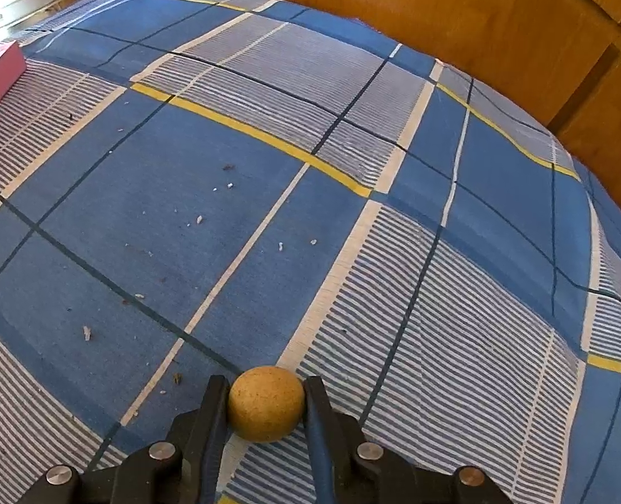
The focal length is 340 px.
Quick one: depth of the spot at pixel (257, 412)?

Roughly 0.096 m.

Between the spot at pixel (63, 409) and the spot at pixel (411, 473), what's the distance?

It comes to 0.120 m.

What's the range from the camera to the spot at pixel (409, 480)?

I'd say 0.064 m.

